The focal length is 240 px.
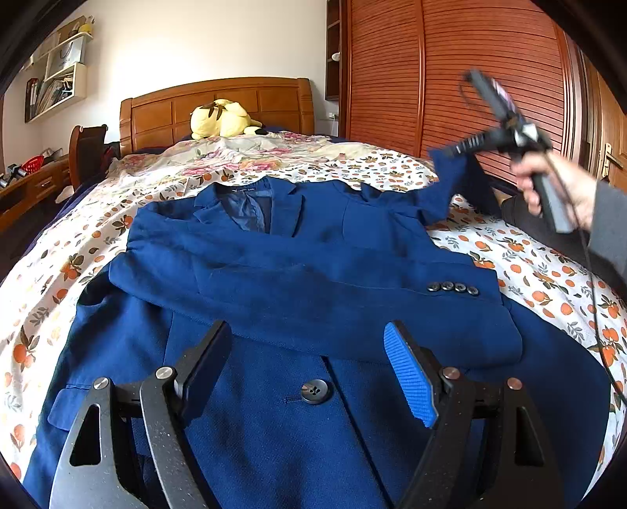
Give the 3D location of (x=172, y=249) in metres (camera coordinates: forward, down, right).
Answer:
(0.259, -0.017, -0.164)

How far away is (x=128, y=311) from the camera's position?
6.96 inches

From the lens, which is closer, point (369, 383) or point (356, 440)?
point (356, 440)

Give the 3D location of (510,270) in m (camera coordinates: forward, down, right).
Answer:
(0.261, 0.011, 0.298)

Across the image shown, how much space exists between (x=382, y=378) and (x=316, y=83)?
2.084m

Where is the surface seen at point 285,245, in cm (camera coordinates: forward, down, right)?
(29.3, -2.2, -2.7)

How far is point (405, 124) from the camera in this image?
0.960 metres

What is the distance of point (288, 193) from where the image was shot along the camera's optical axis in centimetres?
45.7

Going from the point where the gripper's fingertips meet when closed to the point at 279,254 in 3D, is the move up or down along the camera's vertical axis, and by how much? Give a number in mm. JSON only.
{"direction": "up", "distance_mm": 45}

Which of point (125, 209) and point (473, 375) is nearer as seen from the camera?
point (473, 375)

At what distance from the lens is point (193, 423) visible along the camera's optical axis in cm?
10.7

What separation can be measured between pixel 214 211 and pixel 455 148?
41.0cm

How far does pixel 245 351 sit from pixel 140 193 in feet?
2.133

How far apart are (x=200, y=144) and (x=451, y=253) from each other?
134.1 cm

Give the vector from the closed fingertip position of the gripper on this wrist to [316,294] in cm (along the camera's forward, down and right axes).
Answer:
(8.9, -0.6, 0.8)

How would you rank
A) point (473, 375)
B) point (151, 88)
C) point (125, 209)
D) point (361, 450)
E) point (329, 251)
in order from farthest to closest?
1. point (151, 88)
2. point (125, 209)
3. point (329, 251)
4. point (473, 375)
5. point (361, 450)

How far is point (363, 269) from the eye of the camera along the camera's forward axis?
249mm

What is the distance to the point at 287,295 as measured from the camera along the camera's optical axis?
21.8 cm

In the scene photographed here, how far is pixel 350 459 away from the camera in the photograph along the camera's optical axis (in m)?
0.093

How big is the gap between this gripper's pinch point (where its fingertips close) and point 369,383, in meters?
0.059

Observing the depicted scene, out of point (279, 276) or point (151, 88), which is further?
point (151, 88)

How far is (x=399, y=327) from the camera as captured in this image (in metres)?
0.102

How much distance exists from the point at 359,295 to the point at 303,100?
184.2 cm

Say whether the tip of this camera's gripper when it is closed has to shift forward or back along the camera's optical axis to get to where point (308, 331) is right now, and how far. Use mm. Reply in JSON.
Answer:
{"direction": "forward", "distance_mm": 50}

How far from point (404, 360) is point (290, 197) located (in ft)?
1.302

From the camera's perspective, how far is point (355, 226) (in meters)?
0.331

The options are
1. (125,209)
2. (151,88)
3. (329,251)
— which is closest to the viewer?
(329,251)
